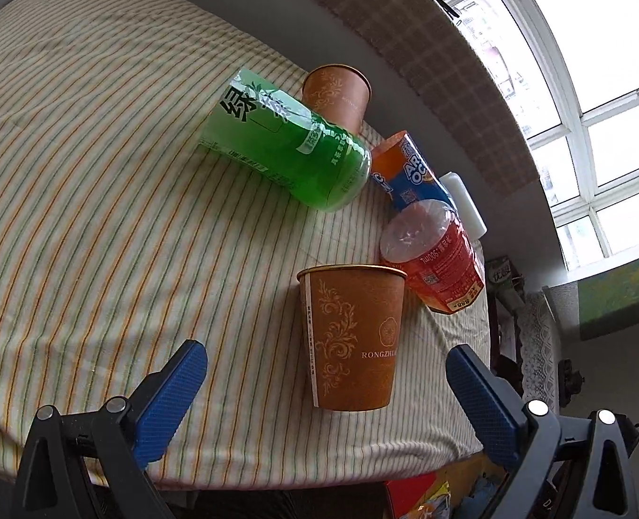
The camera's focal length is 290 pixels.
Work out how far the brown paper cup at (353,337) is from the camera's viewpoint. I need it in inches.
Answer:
Roughly 6 in.
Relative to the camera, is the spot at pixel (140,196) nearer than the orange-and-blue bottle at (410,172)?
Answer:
Yes.
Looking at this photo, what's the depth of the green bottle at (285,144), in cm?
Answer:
Roughly 17 cm.
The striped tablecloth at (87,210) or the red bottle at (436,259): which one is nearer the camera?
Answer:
The striped tablecloth.
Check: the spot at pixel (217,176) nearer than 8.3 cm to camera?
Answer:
No.
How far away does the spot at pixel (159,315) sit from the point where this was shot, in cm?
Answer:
Roughly 14 cm.
